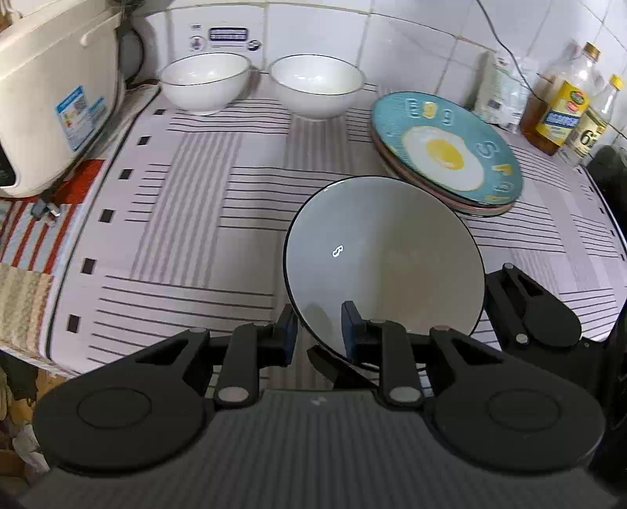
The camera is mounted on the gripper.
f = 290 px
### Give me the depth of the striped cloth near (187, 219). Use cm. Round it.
The depth is 25 centimetres.

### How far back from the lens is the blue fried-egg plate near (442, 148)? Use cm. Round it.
The camera is 32 centimetres from the blue fried-egg plate near (442, 148).

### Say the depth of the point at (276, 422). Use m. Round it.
Looks like 0.05 metres.

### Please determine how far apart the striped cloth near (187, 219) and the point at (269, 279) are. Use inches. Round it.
Close to 4 inches.

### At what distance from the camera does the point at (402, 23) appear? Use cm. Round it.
Estimated at 34 centimetres.

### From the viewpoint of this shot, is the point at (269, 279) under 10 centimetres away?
no

